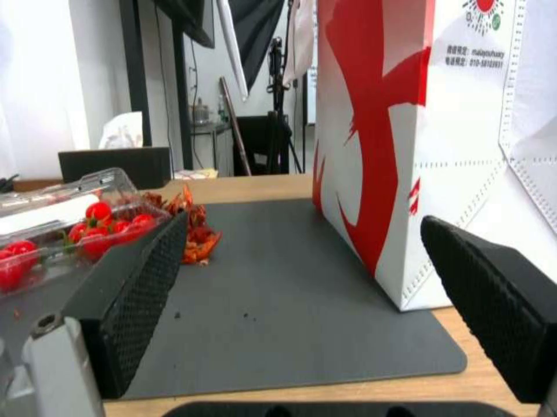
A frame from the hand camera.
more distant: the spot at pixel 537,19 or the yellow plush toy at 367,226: Yellow plush toy not visible.
